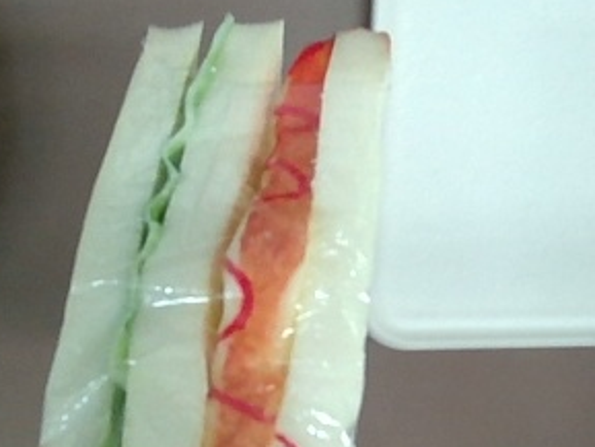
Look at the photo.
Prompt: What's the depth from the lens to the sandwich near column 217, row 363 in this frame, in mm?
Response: 113

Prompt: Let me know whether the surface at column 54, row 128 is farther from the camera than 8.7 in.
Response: Yes.

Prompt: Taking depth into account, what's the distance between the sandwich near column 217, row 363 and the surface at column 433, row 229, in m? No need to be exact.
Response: 0.34

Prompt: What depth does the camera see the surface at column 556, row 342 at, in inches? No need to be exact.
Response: 19

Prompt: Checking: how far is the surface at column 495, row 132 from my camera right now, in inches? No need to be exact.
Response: 17

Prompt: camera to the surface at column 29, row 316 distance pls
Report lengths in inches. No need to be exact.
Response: 18

